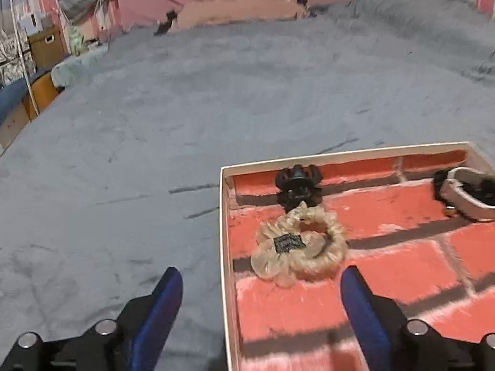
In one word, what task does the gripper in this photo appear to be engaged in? Sorting
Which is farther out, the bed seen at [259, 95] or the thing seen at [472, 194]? The more distant is the bed.
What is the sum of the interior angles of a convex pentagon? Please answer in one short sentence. The interior angles of a convex pentagon sum to 540 degrees.
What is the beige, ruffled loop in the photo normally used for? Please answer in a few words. Tying back hair
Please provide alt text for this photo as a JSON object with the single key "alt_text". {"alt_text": "A gripper facing a shallow box with a red brick pattern that holds a few small accessories, resting on grey fabric."}
